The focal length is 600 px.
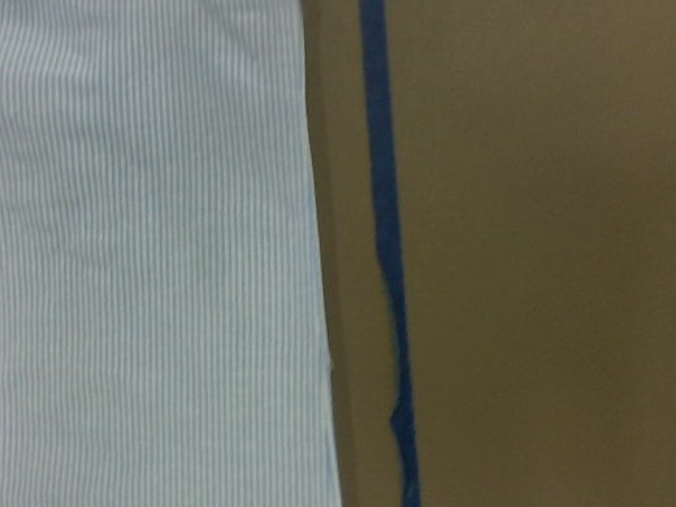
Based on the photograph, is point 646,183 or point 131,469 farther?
point 131,469

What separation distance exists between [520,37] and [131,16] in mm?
145

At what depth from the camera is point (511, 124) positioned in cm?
21.6

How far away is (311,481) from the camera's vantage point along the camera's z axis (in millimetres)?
225

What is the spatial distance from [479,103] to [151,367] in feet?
0.52

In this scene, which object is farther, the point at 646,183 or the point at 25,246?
the point at 25,246

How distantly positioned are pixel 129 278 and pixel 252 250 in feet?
0.16

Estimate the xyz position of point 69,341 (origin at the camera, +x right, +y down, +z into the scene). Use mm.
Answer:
(-104, 34, 233)

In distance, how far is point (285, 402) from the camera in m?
0.23

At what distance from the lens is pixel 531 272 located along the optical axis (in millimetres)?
217

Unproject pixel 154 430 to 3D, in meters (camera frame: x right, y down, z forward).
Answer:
(-0.071, 0.068, 0.231)

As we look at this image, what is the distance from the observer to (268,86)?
0.734ft

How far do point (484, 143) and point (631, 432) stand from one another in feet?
0.38

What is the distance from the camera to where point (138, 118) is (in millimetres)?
228

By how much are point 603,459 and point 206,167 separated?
181 millimetres

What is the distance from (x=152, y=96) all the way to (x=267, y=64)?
45 millimetres

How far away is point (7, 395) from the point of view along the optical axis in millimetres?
237

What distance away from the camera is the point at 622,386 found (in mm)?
217

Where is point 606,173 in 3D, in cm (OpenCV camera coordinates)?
(9.5, -2.8, 21.3)

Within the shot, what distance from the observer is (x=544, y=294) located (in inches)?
8.56
